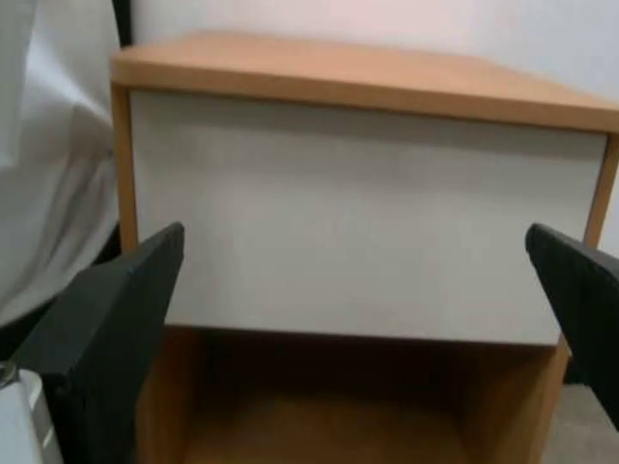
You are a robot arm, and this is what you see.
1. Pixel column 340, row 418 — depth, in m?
0.601
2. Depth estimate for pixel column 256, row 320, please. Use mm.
356
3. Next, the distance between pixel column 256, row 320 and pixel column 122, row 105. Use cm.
16.1
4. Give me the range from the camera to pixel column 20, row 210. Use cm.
30.1
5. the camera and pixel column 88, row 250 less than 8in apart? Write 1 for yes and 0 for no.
0
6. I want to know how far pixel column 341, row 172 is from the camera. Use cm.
31.7
